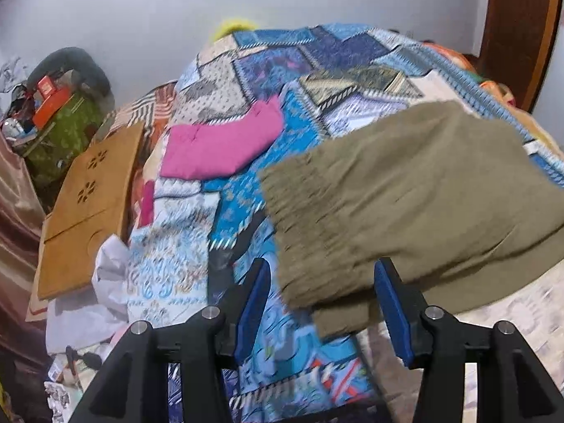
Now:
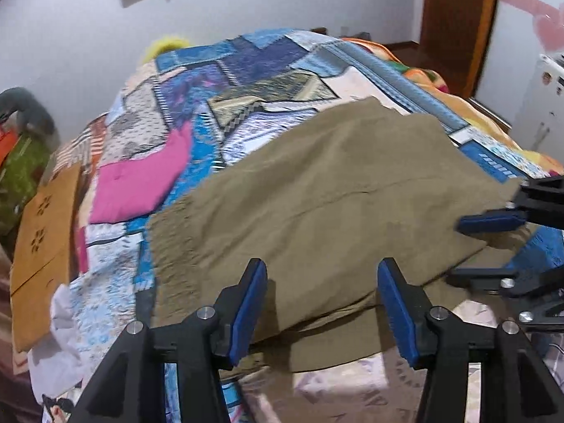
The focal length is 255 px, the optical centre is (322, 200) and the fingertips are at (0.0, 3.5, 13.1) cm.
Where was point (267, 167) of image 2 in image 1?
[393, 138]
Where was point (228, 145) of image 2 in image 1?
[330, 120]
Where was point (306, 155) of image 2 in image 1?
[428, 133]
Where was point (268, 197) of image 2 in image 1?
[397, 164]
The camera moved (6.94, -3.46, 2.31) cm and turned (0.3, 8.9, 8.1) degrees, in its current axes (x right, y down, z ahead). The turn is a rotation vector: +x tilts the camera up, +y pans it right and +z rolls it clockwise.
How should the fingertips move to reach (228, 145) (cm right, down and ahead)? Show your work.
In image 1: (330, 120)
Lens distortion: too large to triangulate
Depth ~ 31.8 cm
Right of the camera ~ -12.5 cm
Down from the camera ~ -7.3 cm
Offset = (right, down, depth) - fingertips = (-12.5, -7.3, 31.8) - (0.0, 3.5, 13.1) = (-12.5, -10.8, 18.7) cm
Would the fingertips close on that exact spot? no
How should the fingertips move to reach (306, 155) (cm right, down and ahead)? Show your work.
In image 1: (428, 133)
Lens distortion: too large to triangulate
Depth ~ 21.2 cm
Right of the camera = (x - centre x) * depth / focal length = (306 - 322) * 21.2 / 255 = -1.3 cm
Down from the camera = (y - centre y) * depth / focal length = (155 - 200) * 21.2 / 255 = -3.7 cm
Offset = (right, down, depth) - fingertips = (-1.3, -3.7, 21.2) - (0.0, 3.5, 13.1) = (-1.3, -7.2, 8.1) cm
Would the fingertips close on that exact spot? no
